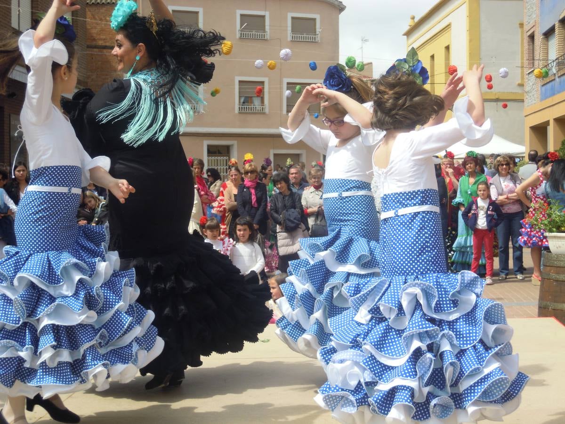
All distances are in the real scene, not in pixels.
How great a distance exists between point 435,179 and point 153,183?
1.52m

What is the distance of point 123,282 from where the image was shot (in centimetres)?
332

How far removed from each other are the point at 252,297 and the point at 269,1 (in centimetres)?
2653

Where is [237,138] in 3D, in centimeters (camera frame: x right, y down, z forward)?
(-186, -302, 2955)

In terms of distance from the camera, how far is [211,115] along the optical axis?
2905 cm

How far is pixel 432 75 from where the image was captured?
29.0m

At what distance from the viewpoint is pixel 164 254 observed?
399 centimetres

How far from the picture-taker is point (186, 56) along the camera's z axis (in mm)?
4145

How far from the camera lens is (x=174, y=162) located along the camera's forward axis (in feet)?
13.3

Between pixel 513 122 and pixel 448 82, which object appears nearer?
pixel 448 82

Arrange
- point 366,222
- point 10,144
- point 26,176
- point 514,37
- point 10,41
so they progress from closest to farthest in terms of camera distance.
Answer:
point 10,41
point 366,222
point 26,176
point 10,144
point 514,37

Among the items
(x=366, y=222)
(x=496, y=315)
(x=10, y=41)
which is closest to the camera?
(x=496, y=315)

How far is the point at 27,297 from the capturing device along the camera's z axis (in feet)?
10.2

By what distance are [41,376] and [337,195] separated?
6.82 ft

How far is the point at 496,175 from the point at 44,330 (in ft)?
28.7

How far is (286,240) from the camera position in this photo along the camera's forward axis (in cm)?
950

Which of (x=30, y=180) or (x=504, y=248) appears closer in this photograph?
(x=30, y=180)

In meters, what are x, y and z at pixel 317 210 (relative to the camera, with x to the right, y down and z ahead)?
(0.47, -0.02, 9.69)

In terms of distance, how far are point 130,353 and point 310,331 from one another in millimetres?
1155

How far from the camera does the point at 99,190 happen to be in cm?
1123

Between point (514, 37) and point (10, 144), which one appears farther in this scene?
point (514, 37)

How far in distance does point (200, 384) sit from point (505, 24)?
24.5 metres

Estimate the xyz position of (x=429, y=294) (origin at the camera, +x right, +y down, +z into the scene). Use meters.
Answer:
(0.62, 0.35, 3.05)
